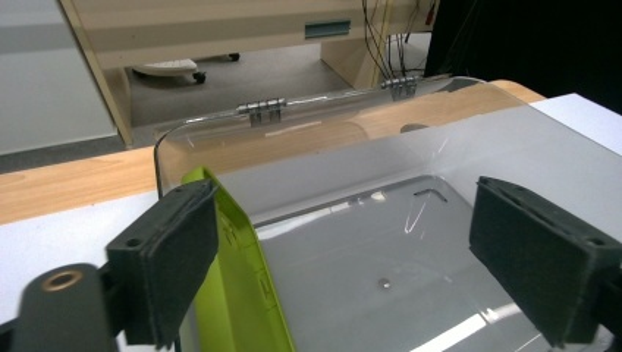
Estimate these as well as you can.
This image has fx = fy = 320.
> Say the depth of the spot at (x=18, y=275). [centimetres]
21.1 cm
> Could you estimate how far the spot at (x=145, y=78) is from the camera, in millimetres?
1763 mm
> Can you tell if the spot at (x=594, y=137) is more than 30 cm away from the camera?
yes
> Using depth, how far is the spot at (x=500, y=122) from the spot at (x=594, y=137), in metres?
0.235 m
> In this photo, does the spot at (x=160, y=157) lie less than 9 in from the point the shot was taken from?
yes
